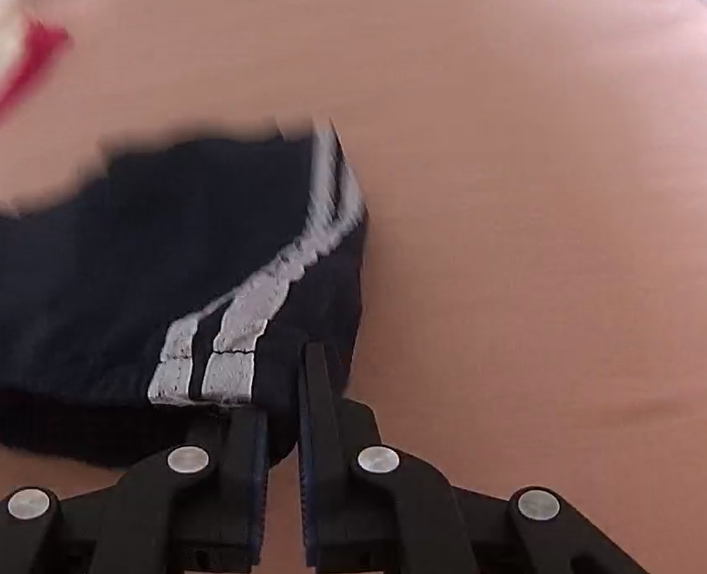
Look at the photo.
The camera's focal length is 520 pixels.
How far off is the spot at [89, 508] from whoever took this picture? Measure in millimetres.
Approximately 70 mm.
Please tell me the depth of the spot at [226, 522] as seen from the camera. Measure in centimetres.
Approximately 7.1 cm.
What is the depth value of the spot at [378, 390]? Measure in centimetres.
Approximately 22.8 cm.
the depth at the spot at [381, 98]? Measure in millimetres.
Approximately 343 mm.
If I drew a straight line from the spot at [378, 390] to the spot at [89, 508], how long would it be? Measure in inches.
Approximately 6.6 in.
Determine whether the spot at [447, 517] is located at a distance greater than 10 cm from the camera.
No.
